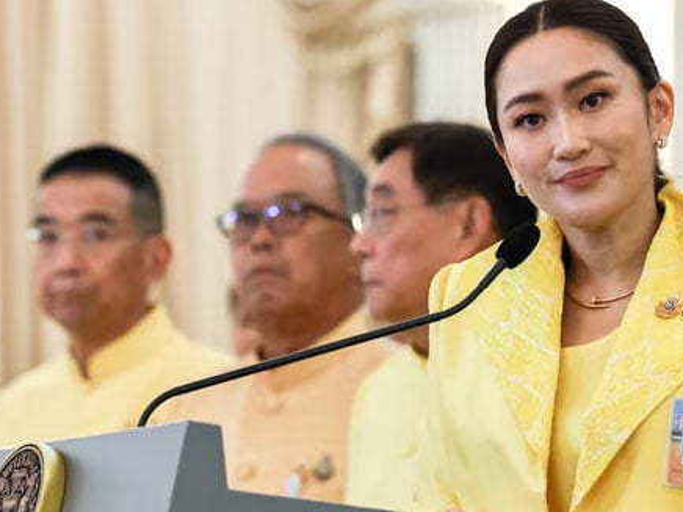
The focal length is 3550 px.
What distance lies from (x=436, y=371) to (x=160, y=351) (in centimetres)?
450

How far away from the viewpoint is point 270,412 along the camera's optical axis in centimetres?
818

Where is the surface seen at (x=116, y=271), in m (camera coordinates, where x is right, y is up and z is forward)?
(-0.57, -0.04, 8.99)

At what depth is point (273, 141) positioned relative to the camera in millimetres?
8713

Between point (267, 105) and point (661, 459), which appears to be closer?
point (661, 459)

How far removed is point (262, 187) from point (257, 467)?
2.59 ft

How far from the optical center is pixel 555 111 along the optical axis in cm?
436

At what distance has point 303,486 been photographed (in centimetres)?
771

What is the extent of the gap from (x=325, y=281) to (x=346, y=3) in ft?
17.1

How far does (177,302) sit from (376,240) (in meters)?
6.02

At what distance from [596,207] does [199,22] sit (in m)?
9.18

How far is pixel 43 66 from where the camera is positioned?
43.1ft

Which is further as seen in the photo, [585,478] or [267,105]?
[267,105]

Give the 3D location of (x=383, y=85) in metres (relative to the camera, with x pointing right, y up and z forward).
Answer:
(0.15, 0.64, 13.24)

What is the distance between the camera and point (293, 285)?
26.8ft

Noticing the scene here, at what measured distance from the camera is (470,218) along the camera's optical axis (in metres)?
6.98

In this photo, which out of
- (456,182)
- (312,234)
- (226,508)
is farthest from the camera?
(312,234)

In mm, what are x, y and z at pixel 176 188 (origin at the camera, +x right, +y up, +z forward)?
(-618, 252, 13279)

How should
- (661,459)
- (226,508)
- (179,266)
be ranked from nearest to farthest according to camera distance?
1. (226,508)
2. (661,459)
3. (179,266)

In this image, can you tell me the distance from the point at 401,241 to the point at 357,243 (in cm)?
18

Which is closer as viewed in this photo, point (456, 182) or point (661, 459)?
point (661, 459)

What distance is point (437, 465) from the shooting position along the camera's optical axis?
4.55 m

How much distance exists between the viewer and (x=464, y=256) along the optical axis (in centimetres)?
694
